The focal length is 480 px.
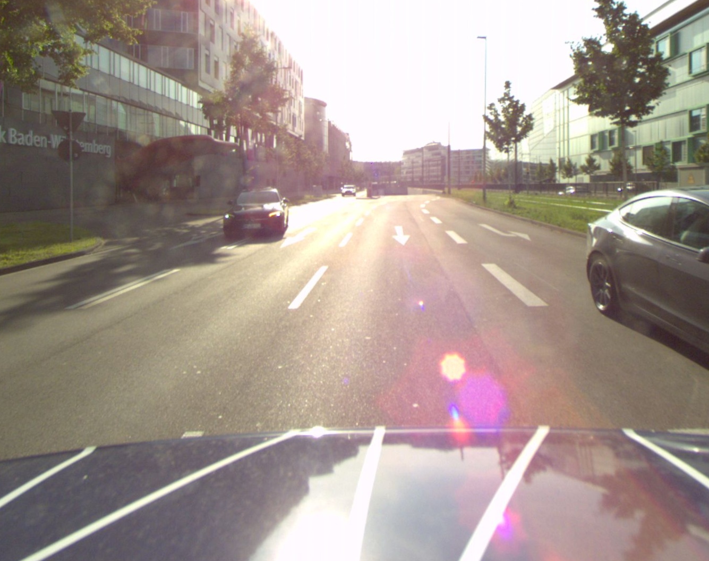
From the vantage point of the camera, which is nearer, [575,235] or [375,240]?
[575,235]

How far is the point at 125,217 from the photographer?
24247 millimetres

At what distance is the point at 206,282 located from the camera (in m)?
8.83

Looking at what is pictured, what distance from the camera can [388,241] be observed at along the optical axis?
44.6ft

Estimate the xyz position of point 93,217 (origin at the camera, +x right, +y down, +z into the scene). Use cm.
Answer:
(-1293, -327, 2469)

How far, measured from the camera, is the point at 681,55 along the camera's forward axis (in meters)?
56.1

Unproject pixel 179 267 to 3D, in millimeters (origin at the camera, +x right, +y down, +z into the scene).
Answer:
(-3659, -339, 10582)

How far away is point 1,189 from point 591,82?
27.6m

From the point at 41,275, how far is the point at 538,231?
12658 millimetres

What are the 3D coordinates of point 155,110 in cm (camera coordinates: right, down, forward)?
(-1730, -1479, 4117)

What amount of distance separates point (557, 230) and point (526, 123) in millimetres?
11512

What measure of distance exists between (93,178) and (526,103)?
2765 cm

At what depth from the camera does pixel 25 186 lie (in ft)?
87.5

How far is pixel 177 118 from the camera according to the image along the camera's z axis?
149ft

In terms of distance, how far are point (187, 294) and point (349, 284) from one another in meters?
2.53

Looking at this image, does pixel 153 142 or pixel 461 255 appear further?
pixel 153 142

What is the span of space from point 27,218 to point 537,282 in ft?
78.0

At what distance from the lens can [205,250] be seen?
13.0 m

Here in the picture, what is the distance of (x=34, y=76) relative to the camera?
11.2 meters

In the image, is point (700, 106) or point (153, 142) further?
point (700, 106)

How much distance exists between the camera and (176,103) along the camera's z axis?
147 ft

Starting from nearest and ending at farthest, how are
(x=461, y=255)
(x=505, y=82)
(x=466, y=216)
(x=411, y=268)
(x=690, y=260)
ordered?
(x=690, y=260), (x=411, y=268), (x=461, y=255), (x=466, y=216), (x=505, y=82)

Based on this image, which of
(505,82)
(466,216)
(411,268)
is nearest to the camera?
(411,268)
